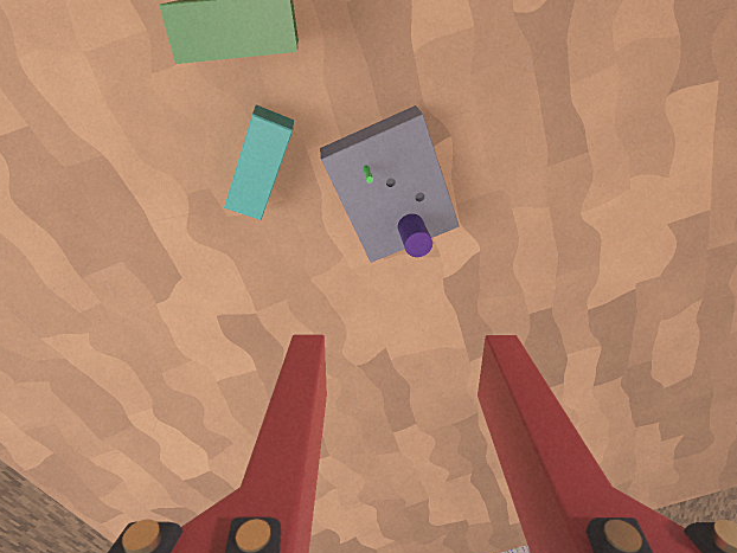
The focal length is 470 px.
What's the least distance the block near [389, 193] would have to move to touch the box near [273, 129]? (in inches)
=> about 0.9 inches
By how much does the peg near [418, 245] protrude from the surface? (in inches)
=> about 1.1 inches
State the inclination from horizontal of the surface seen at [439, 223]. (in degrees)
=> about 0°
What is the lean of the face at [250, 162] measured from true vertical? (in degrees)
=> about 90°
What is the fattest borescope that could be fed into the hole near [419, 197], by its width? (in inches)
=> about 0.3 inches
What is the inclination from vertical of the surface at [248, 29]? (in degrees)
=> about 90°
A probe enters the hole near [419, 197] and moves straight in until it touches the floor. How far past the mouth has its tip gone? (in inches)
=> about 0.2 inches
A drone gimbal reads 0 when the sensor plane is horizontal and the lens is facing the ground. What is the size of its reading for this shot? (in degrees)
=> about 33°
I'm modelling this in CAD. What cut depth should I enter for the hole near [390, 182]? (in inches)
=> about 0.2 inches
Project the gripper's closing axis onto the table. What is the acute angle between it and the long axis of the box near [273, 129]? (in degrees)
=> about 66°
